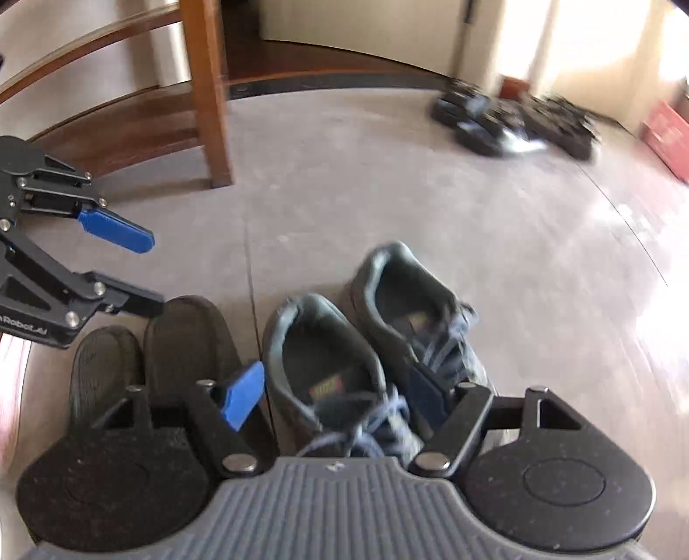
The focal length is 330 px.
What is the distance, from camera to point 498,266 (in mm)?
442

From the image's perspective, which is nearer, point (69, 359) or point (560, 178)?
point (69, 359)

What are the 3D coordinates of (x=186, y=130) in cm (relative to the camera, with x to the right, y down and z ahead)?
(-24.1, -23.2, 42.0)

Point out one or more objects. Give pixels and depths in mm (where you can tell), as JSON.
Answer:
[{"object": "pink box", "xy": [669, 139]}, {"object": "wooden furniture leg", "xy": [211, 91], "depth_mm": 343}]

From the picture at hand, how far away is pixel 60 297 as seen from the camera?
0.12 m

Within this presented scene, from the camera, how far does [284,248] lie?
0.43m

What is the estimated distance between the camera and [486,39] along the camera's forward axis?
68.5 cm

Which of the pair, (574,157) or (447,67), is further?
(447,67)

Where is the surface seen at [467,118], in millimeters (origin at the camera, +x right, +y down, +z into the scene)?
(275, -363, 630)

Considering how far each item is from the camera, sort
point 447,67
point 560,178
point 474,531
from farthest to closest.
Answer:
point 447,67 > point 560,178 > point 474,531

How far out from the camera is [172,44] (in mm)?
510

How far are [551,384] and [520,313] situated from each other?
0.11 m

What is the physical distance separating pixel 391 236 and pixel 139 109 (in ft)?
1.75

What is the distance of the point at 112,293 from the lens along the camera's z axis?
145 mm

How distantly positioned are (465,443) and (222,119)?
18.19 inches

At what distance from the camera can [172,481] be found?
4.6cm

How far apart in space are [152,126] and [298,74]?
0.52 m

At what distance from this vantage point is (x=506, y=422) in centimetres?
7.5
